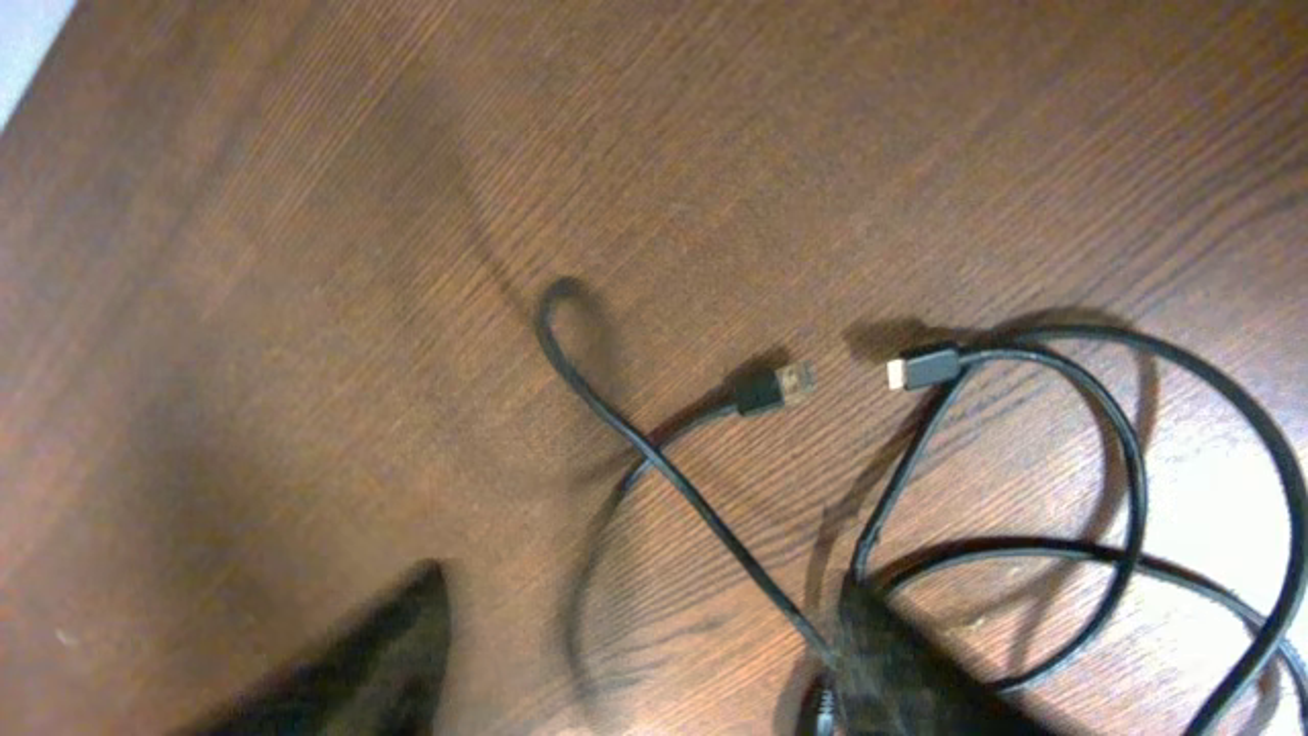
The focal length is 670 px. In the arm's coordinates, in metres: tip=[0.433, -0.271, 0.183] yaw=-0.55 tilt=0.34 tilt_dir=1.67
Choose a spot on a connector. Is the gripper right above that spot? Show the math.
Connector: pixel (924, 366)
Spot straight below the gripper: (746, 378)
Gap right in the picture ≈ 0.068 m
Gap up in the picture ≈ 0.009 m
Picture right, in the arm's axes = (cos(yaw), sin(yaw)) = (cos(-0.55), sin(-0.55)) = (0.853, -0.523)
Picture up, in the arm's axes = (-sin(yaw), cos(yaw)) = (0.523, 0.853)
Move = gap right × picture right + gap up × picture up = 0.068 × (0.853, -0.523) + 0.009 × (0.523, 0.853) = (0.063, -0.028) m
Goal = tip + move = (0.433, -0.271) + (0.063, -0.028) = (0.496, -0.299) m
Length of the move = √(0.063² + (-0.028)²) = 0.069 m
Lined up (within 0.02 m)? 0.069 ≥ 0.02, so no
